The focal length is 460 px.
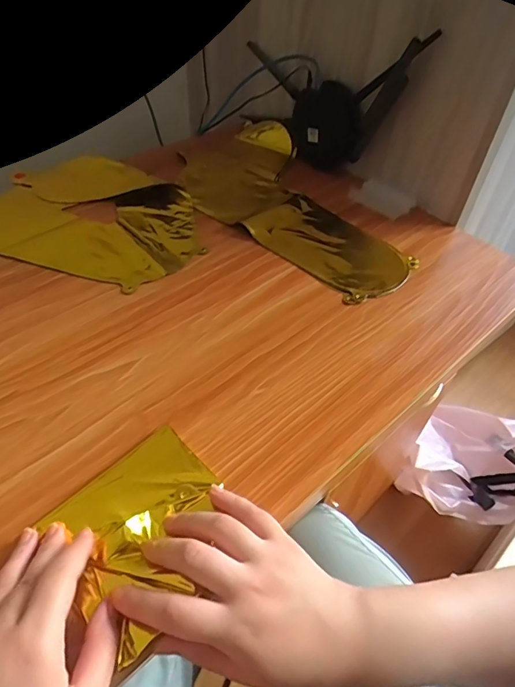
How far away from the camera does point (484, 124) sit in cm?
53.6

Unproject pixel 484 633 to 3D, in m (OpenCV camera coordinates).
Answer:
(0.147, 0.188, 0.299)

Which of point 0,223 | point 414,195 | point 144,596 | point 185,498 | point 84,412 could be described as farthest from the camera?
point 414,195

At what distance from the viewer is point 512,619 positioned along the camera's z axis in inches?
11.99

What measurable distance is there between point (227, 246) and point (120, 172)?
214mm

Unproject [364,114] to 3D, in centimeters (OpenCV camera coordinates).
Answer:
(14.5, -31.0, 62.4)

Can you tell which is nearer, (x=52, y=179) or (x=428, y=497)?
(x=52, y=179)

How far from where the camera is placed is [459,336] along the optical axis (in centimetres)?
47.1

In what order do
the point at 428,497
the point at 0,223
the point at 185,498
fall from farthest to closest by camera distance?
the point at 428,497 > the point at 0,223 > the point at 185,498

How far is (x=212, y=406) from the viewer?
0.41 metres

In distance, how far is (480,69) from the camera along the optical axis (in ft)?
1.68

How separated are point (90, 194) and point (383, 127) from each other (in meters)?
0.40

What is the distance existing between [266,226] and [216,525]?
0.38 m

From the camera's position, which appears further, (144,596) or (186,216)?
(186,216)

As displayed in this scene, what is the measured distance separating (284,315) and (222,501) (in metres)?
0.21

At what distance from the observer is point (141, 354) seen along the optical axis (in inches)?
17.07

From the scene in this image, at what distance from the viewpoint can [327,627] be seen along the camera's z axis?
0.28 m

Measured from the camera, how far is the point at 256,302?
0.49 metres

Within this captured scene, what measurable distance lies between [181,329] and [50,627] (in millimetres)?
271

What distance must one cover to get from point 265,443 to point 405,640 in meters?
0.16

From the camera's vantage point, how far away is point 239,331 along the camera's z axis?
46.6cm

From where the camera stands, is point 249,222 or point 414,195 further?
point 414,195

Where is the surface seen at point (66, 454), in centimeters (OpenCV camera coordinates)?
(-15.0, 8.7, 36.3)
